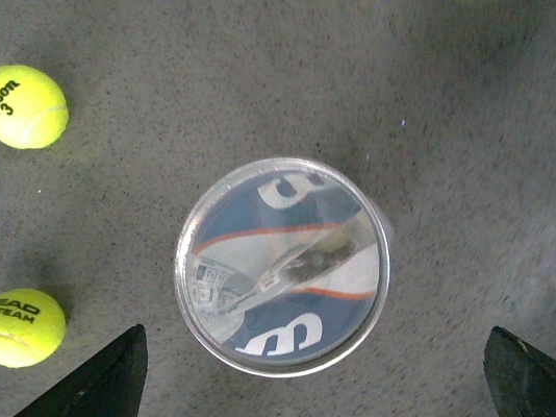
[INFO] depth to the ball @ (x=20, y=327): 328 millimeters.
[INFO] hand lateral shift for the ball @ (x=20, y=327): Left: 210 millimeters.
